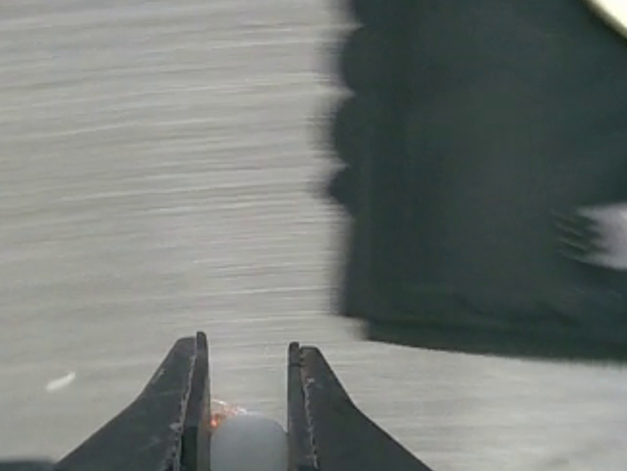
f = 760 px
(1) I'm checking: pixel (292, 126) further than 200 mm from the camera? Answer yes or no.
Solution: yes
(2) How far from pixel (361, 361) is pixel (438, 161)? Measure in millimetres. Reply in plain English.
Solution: 101 mm or so.
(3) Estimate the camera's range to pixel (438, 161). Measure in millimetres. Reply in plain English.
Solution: The depth is 361 mm.
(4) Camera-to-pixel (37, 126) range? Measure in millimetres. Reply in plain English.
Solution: About 380 mm from the camera.
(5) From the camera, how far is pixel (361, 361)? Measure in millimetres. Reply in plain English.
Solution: Around 343 mm.
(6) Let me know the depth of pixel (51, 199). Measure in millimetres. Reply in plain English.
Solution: I'd say 369 mm.
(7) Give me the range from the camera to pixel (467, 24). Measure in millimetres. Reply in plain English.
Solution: The camera is 382 mm from pixel (467, 24).
